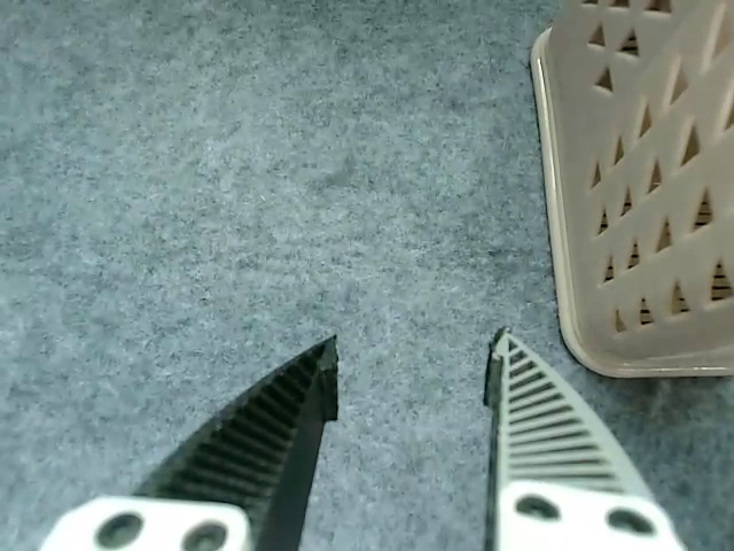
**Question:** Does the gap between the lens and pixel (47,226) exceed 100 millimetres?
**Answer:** Yep.

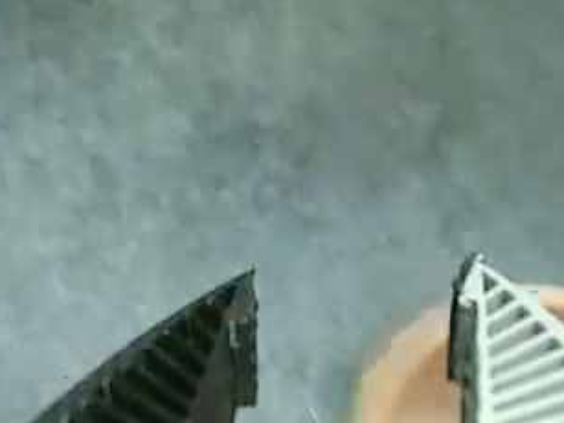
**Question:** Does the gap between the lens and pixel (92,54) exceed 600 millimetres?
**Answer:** Nope.

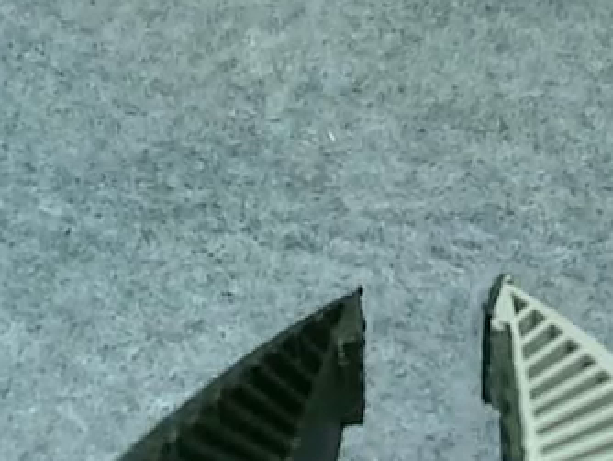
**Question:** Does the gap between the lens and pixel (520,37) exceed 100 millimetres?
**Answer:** Yep.

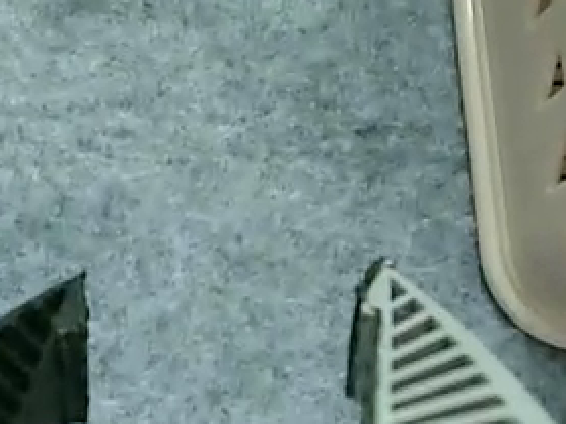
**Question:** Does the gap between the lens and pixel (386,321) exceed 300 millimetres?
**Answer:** Nope.

